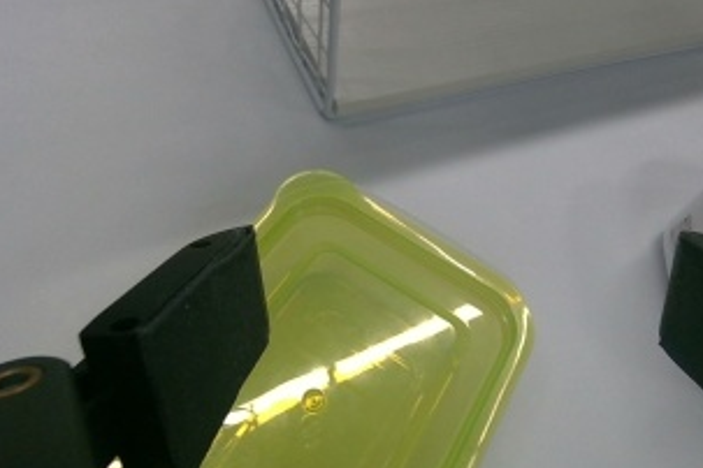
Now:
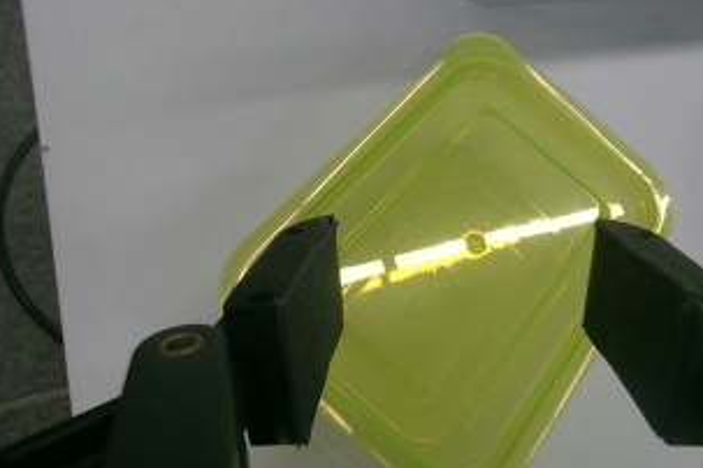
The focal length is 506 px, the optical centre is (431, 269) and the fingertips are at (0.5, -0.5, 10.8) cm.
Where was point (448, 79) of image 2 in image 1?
[281, 222]
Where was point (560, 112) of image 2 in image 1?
[401, 237]
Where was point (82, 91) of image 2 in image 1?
out of view
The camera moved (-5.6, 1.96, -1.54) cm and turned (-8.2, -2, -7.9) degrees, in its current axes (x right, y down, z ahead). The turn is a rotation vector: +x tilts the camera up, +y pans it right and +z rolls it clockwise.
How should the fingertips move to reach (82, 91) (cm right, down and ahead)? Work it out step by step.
Match in image 1: out of view, so can't triangulate
Depth: about 20.6 cm
Right of the camera: about -14.4 cm
Down from the camera: about -7.3 cm
Offset = (right, down, depth) - fingertips = (-14.4, -7.3, 20.6) - (0.5, -0.5, 10.8) = (-14.9, -6.8, 9.8) cm
Between the fingers? no
